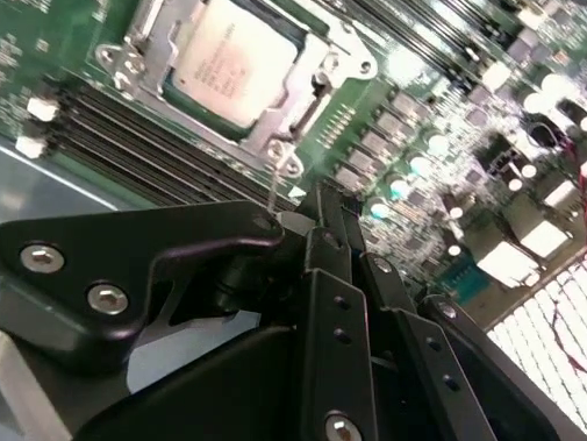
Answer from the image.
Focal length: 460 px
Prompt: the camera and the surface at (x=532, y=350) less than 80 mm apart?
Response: no

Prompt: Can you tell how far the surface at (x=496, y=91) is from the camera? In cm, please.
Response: 19.5 cm from the camera.

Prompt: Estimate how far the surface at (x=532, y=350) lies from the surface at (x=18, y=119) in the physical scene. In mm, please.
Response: Estimated: 252 mm.

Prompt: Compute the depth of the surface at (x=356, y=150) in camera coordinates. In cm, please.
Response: It's roughly 20.7 cm from the lens.

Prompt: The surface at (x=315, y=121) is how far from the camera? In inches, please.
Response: It's about 8.1 in away.

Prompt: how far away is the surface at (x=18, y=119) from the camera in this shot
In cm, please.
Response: Estimated at 21.5 cm.

